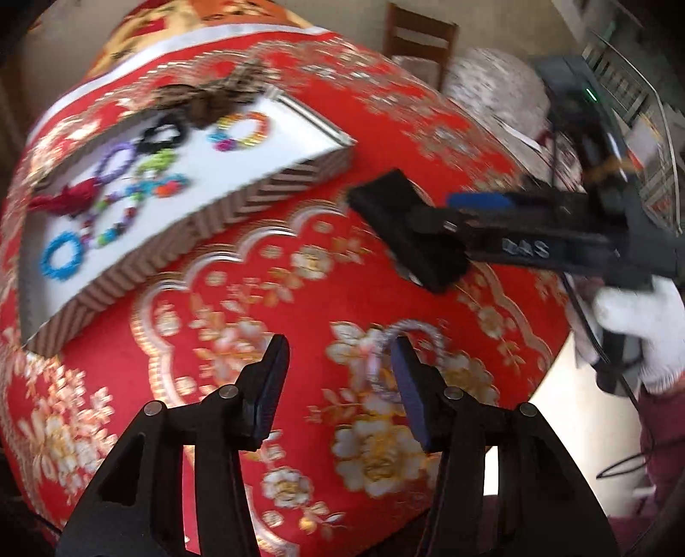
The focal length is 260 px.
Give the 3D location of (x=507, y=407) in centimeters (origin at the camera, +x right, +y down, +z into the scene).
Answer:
(13.6, 10.2, 16.4)

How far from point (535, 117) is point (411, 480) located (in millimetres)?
2318

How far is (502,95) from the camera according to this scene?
96.2 cm

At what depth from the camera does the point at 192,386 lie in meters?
0.139

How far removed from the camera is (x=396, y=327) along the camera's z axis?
0.587 ft

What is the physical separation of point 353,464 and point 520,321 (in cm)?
18.8

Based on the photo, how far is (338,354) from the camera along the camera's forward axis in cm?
16.5

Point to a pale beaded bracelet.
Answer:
(373, 363)

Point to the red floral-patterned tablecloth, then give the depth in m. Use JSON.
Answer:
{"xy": [266, 300], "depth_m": 0.172}

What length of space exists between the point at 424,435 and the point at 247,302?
0.453ft

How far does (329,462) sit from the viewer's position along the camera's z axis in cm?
13.4

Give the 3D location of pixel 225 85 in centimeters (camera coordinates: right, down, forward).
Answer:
(-13.6, -23.4, 23.0)

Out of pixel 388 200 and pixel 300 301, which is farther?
pixel 388 200

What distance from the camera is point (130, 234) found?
0.169 metres

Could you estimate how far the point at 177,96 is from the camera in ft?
0.669

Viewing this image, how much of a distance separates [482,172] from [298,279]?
0.282 meters

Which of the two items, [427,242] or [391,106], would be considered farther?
[391,106]

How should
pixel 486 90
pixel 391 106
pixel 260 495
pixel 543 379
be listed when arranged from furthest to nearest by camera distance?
pixel 486 90 → pixel 391 106 → pixel 543 379 → pixel 260 495

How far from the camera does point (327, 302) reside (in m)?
0.179
